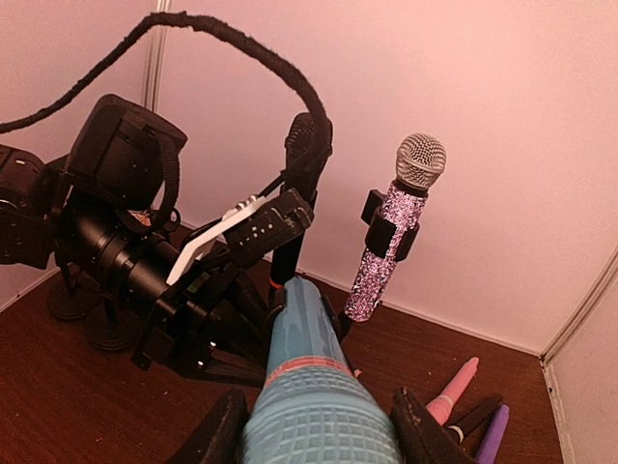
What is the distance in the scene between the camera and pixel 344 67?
23.03 inches

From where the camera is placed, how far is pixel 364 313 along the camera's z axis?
39.4 cm

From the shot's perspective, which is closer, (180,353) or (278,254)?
(180,353)

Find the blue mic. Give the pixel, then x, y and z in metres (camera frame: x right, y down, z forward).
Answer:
(314, 396), at (0.000, 0.042, 0.075)

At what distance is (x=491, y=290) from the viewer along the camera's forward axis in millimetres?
675

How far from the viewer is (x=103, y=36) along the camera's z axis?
1.653 ft

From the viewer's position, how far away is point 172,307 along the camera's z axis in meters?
0.169

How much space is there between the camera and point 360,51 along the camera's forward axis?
0.564 metres

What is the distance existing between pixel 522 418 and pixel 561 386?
0.217 m

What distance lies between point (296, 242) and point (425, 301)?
46.7cm

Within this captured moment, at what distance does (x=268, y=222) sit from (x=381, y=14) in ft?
1.808

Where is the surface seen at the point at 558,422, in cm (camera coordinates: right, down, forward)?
(52.9, 41.7, 48.3)

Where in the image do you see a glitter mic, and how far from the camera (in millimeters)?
(391, 237), 329 millimeters

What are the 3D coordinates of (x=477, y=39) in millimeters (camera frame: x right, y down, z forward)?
(305, -354, 486)

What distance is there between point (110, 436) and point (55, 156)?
0.533 m

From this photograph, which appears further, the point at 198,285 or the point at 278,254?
the point at 278,254

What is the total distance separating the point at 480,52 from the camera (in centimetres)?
49.6

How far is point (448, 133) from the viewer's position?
22.80 inches

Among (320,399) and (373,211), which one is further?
(373,211)

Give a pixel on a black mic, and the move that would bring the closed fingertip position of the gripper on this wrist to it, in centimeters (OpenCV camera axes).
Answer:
(307, 145), offset (-0.8, -13.6, 21.9)
